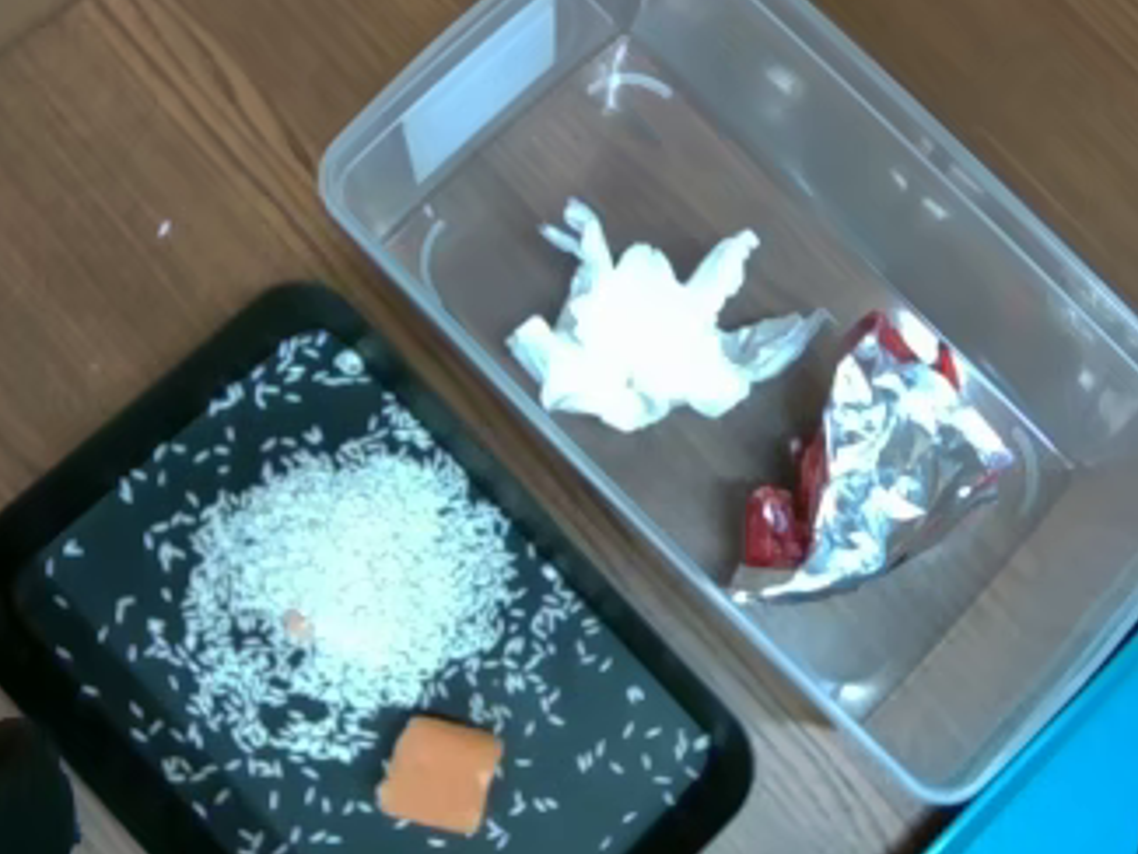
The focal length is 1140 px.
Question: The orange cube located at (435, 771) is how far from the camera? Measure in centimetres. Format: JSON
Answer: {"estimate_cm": 43.2}

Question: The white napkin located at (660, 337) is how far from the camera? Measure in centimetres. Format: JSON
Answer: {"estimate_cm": 45.8}

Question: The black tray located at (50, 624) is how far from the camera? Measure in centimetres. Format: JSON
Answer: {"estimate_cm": 44.8}

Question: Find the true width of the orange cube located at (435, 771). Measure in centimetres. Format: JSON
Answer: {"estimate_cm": 3.9}

